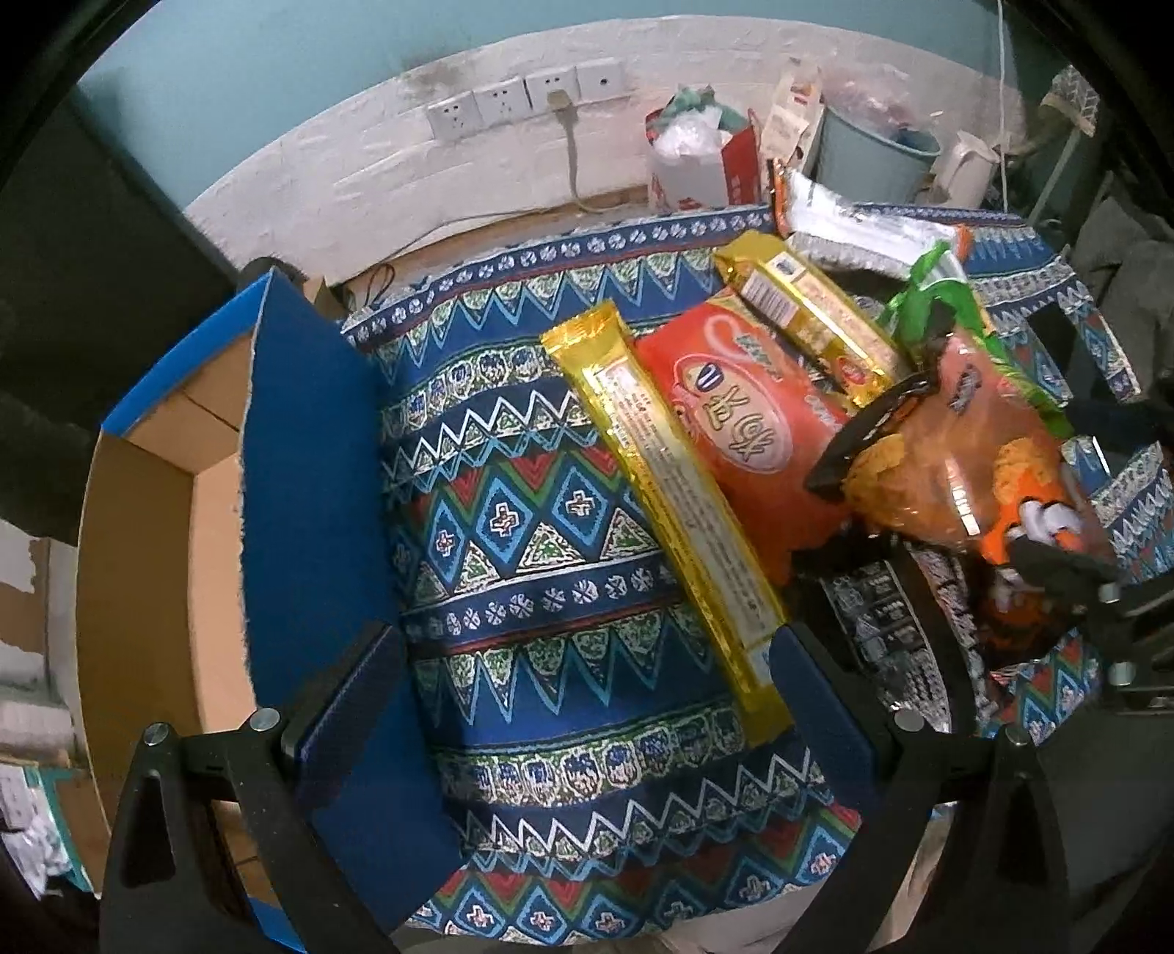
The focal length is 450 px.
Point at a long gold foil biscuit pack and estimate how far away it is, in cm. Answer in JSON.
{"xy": [676, 507], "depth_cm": 18.1}
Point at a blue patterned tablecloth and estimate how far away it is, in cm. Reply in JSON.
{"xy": [514, 514], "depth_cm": 20.9}
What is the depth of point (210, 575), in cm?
25.3
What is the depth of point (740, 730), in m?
0.175
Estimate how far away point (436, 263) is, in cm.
80.1
